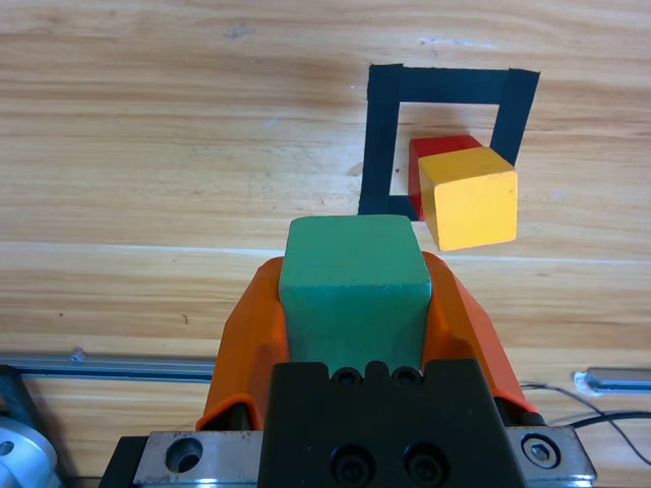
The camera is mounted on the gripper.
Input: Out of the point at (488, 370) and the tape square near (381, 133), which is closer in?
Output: the point at (488, 370)
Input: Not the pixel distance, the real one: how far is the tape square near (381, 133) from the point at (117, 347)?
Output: roughly 28.8 centimetres
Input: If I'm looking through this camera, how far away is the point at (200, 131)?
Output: roughly 25.7 centimetres
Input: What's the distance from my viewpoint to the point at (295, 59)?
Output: roughly 23.5 centimetres
